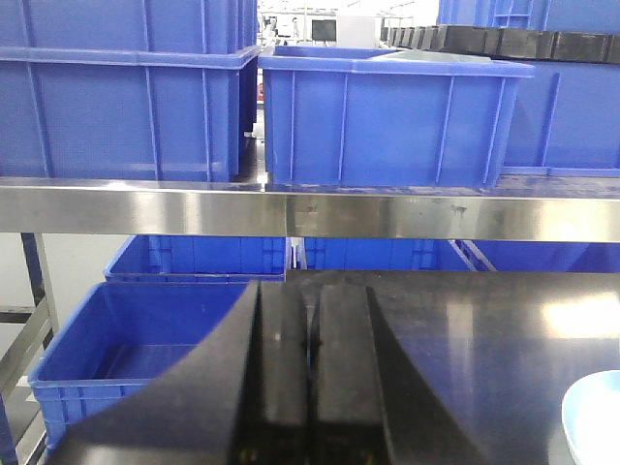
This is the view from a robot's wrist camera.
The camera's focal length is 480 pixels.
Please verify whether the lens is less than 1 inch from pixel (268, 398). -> no
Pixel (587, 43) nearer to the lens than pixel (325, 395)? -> no
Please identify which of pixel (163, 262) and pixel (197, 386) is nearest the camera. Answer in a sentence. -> In this photo, of pixel (163, 262) and pixel (197, 386), the one closer to the camera is pixel (197, 386).
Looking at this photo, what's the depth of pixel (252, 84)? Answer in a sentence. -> Pixel (252, 84) sits 30.1 inches from the camera.
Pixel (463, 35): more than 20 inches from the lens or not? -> yes
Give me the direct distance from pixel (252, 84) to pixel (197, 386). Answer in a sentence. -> distance from pixel (252, 84) to pixel (197, 386) is roughly 28.8 inches
